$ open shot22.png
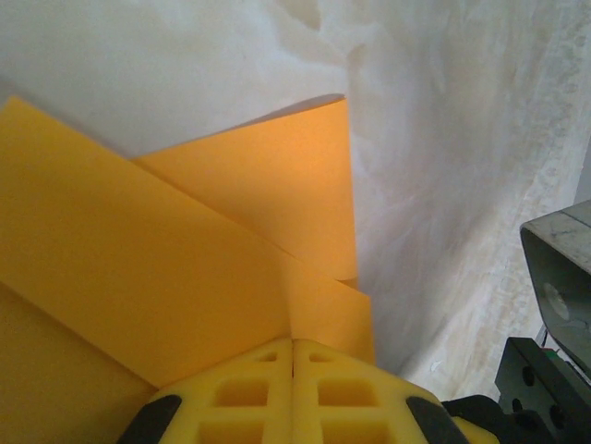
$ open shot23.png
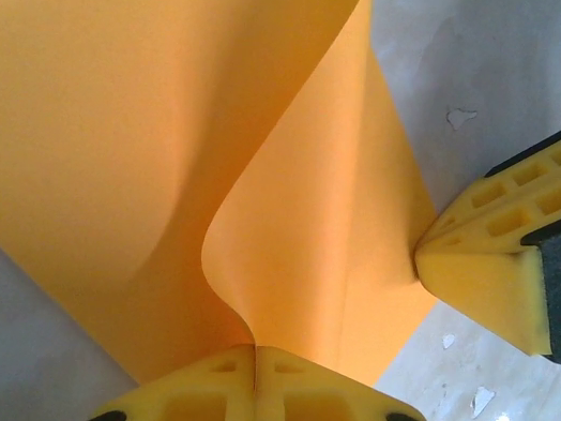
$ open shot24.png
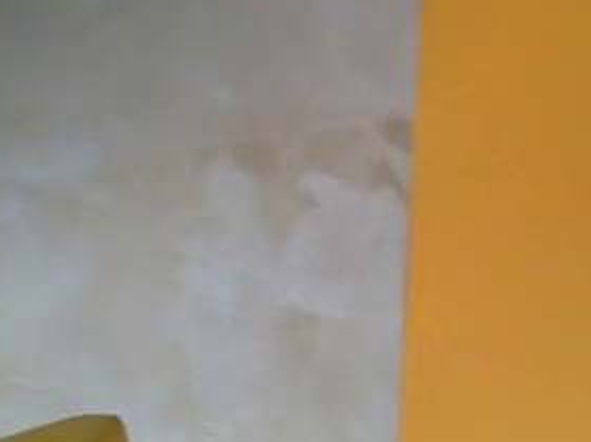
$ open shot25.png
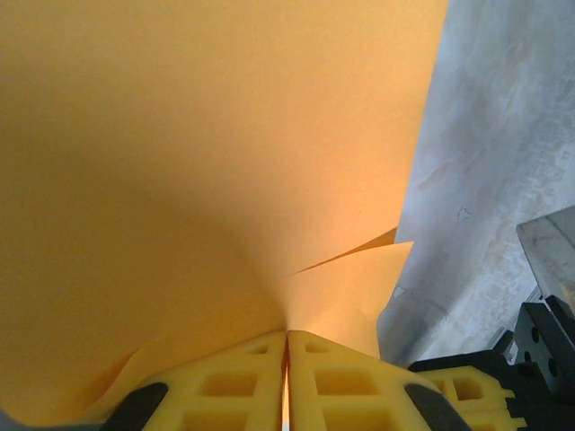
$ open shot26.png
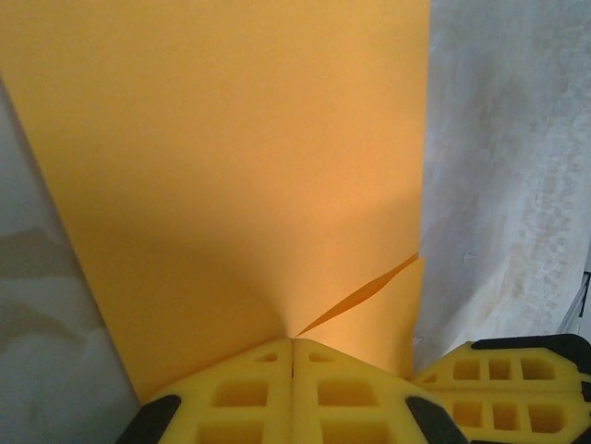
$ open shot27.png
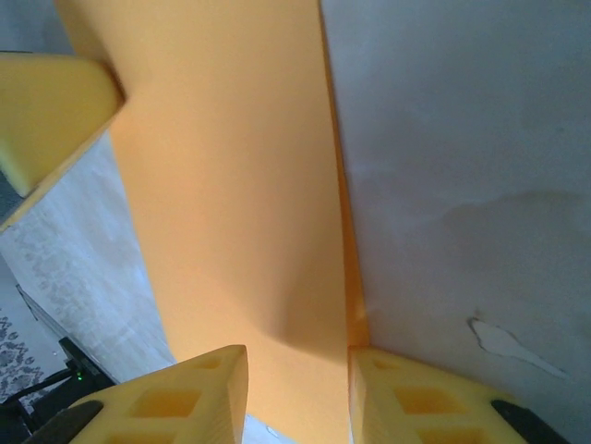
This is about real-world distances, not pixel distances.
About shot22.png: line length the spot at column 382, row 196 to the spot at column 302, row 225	4 cm.
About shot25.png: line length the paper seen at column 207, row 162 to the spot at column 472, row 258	19 cm.
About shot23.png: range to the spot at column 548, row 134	18 cm.
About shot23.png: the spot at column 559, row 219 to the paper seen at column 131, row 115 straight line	10 cm.
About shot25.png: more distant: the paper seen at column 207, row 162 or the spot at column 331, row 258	The spot at column 331, row 258.
